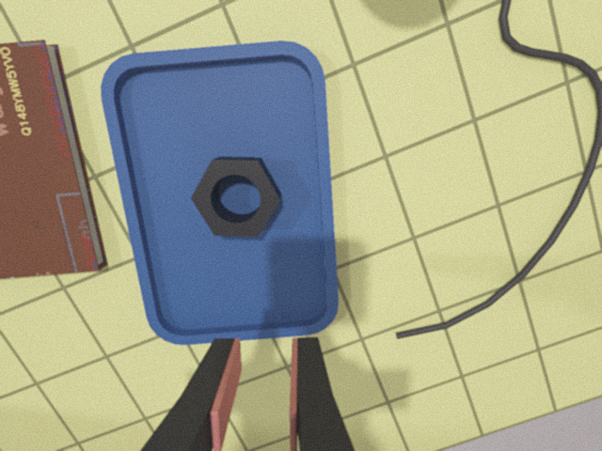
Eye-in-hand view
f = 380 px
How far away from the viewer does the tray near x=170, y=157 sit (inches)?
8.0
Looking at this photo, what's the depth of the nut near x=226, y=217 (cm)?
19.6
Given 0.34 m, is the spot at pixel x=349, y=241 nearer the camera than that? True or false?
True
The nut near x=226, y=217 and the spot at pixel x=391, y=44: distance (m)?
0.122
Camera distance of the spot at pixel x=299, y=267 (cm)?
21.9
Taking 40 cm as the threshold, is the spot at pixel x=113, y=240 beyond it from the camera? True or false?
False
